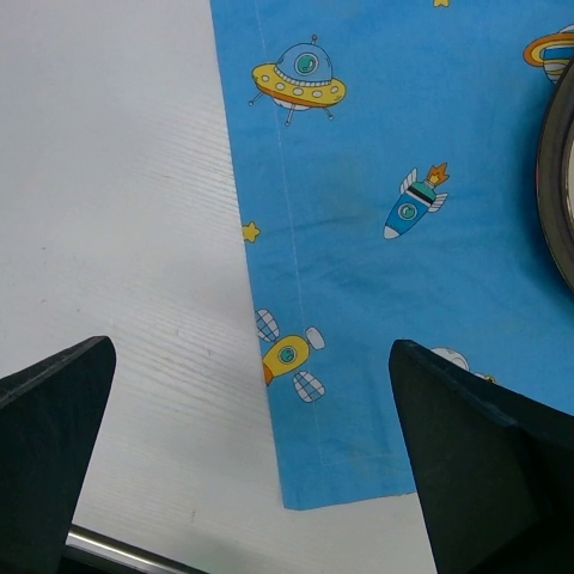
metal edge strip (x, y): (118, 553)
